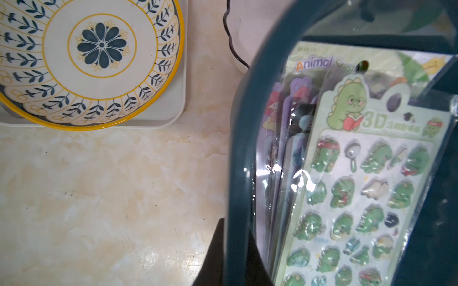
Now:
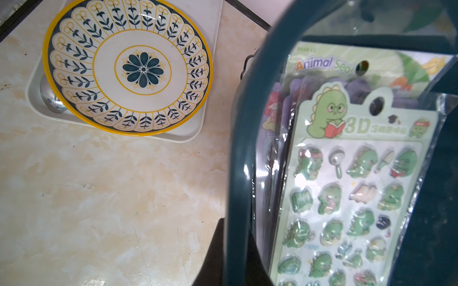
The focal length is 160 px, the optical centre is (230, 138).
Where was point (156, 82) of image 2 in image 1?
[119, 58]
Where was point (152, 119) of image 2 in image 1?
[122, 104]
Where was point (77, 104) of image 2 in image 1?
[26, 103]
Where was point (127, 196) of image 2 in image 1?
[113, 199]
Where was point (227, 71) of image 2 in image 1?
[212, 22]
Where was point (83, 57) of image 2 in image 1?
[30, 47]
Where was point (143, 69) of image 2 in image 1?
[101, 45]
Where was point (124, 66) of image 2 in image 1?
[79, 47]
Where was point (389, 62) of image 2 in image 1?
moved
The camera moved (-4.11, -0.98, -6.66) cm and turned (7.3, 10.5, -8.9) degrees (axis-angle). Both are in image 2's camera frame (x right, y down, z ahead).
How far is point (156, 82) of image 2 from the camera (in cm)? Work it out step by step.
In image 1: (119, 58)
Lens distortion: small
Without the rotation = (119, 58) rotated by (-7.3, -10.5, 8.9) degrees = (93, 53)
Disparity in x = 93 - 156 = -63 px
Pixels from centre = 93 - 230 = -137 px
Depth = (focal length * move right - pixels from centre * move ahead) / disparity = (160 * (-4.11) - (-137) * (-6.66)) / (-63) = (-657.6 - 912.42) / (-63) = -1570.02 / (-63) = 24.9 cm
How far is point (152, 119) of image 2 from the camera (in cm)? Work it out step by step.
In image 1: (122, 104)
Lens distortion: small
Without the rotation = (122, 104) rotated by (-7.3, -10.5, 8.9) degrees = (83, 101)
Disparity in x = 83 - 152 = -69 px
Pixels from centre = 83 - 230 = -147 px
Depth = (focal length * move right - pixels from centre * move ahead) / disparity = (160 * (-4.11) - (-147) * (-6.66)) / (-69) = (-657.6 - 979.02) / (-69) = -1636.62 / (-69) = 23.7 cm
